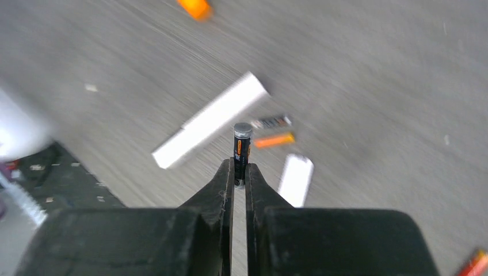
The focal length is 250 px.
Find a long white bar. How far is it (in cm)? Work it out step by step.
Location: (234, 102)
Endpoints: (155, 159), (260, 83)
Apparent span = √((260 − 155)² + (159 − 83)²) = 130 px
Physical span ≈ 15.1 cm
Depth = focal length × physical span / apparent span = 250 × 15.1 / 130 = 29.0 cm
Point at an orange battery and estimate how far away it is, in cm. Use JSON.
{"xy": [285, 138], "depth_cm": 27.3}
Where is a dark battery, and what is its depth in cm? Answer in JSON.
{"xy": [243, 129], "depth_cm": 12.8}
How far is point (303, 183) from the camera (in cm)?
27.2
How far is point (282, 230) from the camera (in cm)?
3.2
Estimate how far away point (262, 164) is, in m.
0.289
